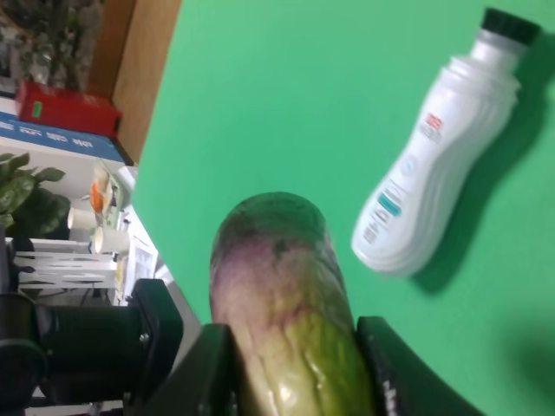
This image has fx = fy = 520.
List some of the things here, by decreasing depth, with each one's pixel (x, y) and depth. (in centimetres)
1. red box: [42, 104], 275.6 cm
2. blue book: [79, 140], 268.8 cm
3. green potted plant: [28, 210], 208.4 cm
4. white paper cup: [77, 218], 161.4 cm
5. white paper cup: [105, 240], 135.4 cm
6. white plastic bottle: [401, 224], 27.4 cm

